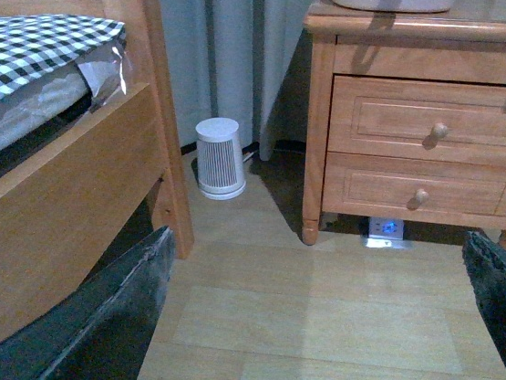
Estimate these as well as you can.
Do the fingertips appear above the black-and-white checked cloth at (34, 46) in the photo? no
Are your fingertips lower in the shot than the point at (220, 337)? no
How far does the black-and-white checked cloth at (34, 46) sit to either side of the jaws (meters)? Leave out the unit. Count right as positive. -0.279
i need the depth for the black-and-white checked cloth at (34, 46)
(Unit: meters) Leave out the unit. 0.388
